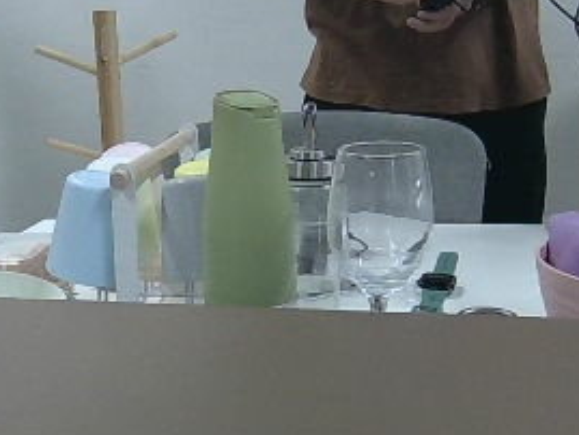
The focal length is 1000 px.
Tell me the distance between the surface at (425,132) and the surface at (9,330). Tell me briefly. 823 millimetres
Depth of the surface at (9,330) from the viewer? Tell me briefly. Around 628 millimetres.
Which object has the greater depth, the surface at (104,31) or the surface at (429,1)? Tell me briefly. The surface at (429,1) is further away.
